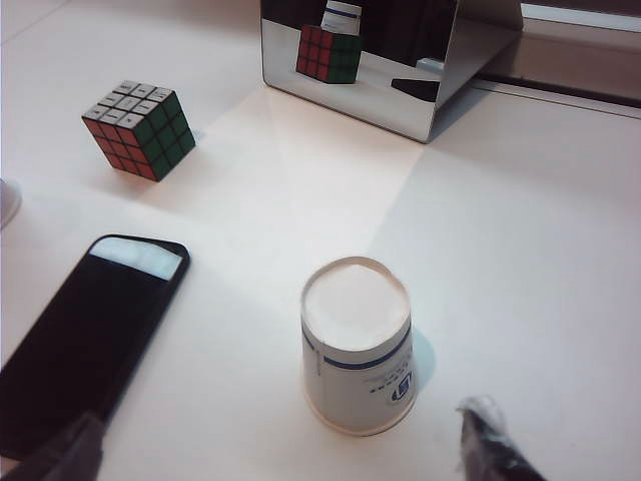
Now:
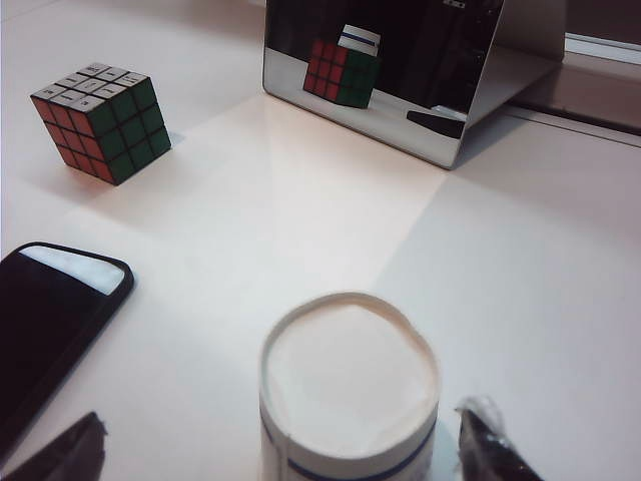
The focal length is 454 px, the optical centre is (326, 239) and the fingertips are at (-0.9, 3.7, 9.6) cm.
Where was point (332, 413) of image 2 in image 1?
[347, 328]
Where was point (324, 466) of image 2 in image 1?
[344, 357]
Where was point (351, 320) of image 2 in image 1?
[354, 273]
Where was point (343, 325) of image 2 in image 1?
[350, 277]
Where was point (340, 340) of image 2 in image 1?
[348, 286]
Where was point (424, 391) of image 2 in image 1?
[401, 310]
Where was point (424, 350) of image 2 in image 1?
[399, 287]
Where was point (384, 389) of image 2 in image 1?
[377, 311]
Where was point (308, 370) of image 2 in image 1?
[331, 305]
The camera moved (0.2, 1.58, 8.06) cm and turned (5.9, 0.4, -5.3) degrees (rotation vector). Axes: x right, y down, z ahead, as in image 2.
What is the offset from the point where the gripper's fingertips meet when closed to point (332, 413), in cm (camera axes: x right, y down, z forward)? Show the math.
Match in image 1: (347, 328)
Lens distortion: small
With the camera's turn undone = (347, 328) rotated by (-5.9, -0.4, 5.3) degrees = (334, 379)
Shift in y = 379 - 413 = -34 px
Pixels from centre = 379 - 239 = 140 px
Depth = (focal length * move down - pixels from centre * move ahead) / shift = (454 * 1.58 - 140 * 8.06) / (-34) = (717.32 - 1128.4) / (-34) = -411.08 / (-34) = 12.1 cm
Right of the camera = (x - centre x) * depth / focal length = (332 - 326) * 12.1 / 454 = 0.2 cm
Down from the camera = (y - centre y) * depth / focal length = (413 - 239) * 12.1 / 454 = 4.6 cm
Offset = (right, down, depth) - fingertips = (0.2, 4.6, 12.1) - (-0.9, 3.7, 9.6) = (1.1, 0.9, 2.5) cm
If I closed now, would that point be between the fingertips? no
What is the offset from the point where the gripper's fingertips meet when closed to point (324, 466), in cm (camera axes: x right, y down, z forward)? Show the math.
Match in image 1: (344, 357)
Lens distortion: small
With the camera's turn undone = (344, 357) rotated by (-5.9, -0.4, 5.3) degrees = (328, 409)
Shift in y = 409 - 466 = -57 px
Pixels from centre = 409 - 239 = 170 px
Depth = (focal length * move down - pixels from centre * move ahead) / shift = (454 * 1.58 - 170 * 8.06) / (-57) = (717.32 - 1370.2) / (-57) = -652.88 / (-57) = 11.5 cm
Right of the camera = (x - centre x) * depth / focal length = (324 - 326) * 11.5 / 454 = -0.1 cm
Down from the camera = (y - centre y) * depth / focal length = (466 - 239) * 11.5 / 454 = 5.8 cm
Offset = (right, down, depth) - fingertips = (-0.1, 5.8, 11.5) - (-0.9, 3.7, 9.6) = (0.8, 2.1, 1.9) cm
If I closed now, would that point be between the fingertips? no
